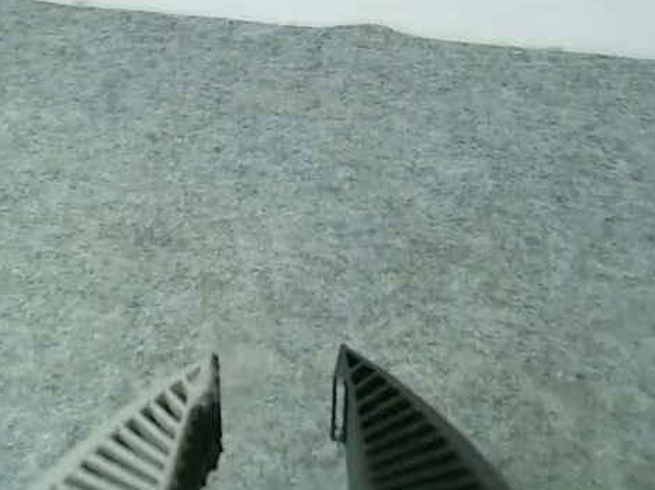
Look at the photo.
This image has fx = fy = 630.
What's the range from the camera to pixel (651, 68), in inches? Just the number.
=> 14.5
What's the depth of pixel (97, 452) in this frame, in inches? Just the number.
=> 3.7
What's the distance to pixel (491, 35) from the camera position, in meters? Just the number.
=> 0.382
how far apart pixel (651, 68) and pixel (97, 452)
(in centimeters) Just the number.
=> 37.1
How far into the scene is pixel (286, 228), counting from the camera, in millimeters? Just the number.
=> 284
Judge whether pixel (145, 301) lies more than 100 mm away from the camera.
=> yes
